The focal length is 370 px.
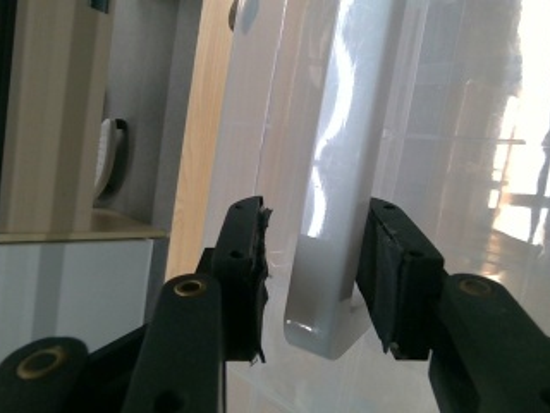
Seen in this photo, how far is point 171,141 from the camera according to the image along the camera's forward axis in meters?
1.595

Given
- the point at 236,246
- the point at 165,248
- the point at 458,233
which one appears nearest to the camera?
the point at 236,246

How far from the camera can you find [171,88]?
1.612 m

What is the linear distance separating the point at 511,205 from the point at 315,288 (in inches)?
8.65

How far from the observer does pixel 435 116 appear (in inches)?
11.27

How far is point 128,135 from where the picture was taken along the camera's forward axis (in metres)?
1.846

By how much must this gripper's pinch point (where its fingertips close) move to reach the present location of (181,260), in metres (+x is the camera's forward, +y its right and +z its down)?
(0.386, -0.136, 0.067)

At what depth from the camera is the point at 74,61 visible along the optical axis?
124.3 cm

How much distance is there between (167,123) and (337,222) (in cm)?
164.3

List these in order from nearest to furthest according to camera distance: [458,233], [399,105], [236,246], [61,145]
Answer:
[236,246], [458,233], [399,105], [61,145]

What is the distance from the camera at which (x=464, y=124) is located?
0.272 meters

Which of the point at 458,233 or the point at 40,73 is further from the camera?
the point at 40,73

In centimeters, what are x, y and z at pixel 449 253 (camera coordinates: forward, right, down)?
(27.6, 12.9, 3.5)

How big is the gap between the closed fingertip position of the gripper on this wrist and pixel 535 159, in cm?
21.0

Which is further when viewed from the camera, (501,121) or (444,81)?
(444,81)

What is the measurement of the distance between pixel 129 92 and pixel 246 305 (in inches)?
78.72

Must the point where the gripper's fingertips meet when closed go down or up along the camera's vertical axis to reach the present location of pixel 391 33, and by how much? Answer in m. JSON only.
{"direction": "up", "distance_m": 0.043}

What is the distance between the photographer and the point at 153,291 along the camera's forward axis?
1.545 meters

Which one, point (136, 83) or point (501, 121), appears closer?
point (501, 121)

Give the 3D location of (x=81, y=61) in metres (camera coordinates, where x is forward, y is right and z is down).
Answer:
(1.257, -0.662, -0.497)

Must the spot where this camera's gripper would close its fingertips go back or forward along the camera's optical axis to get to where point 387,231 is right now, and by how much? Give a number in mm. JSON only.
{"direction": "back", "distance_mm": 27}

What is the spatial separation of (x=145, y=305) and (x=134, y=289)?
88mm

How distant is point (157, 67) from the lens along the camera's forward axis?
1689 millimetres

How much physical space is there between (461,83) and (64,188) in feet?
4.333

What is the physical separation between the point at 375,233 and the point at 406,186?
223 millimetres

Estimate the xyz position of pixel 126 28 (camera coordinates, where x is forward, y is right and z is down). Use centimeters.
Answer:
(190.3, -77.0, -92.1)

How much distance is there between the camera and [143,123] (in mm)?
1752
